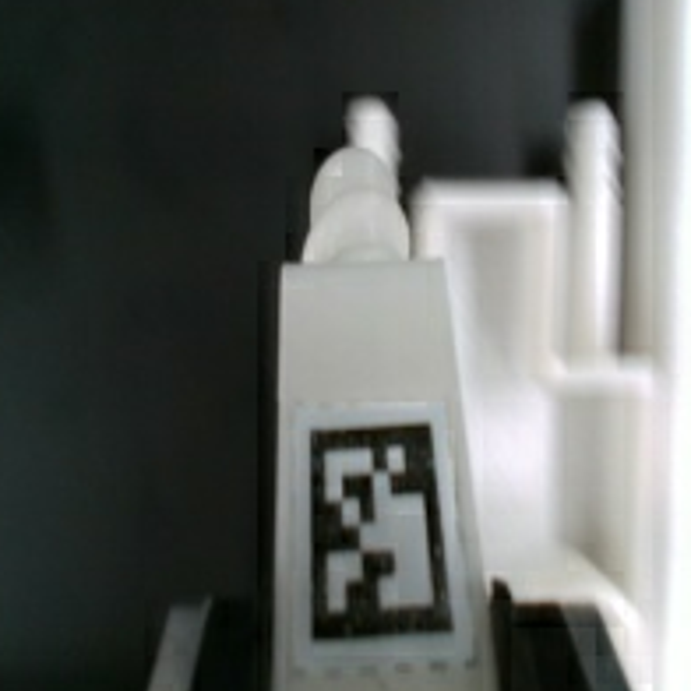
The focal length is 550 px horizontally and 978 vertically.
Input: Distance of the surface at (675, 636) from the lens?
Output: 19.0 centimetres
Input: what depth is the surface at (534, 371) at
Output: 19.1 centimetres
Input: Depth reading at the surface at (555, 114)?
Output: 19.3 centimetres
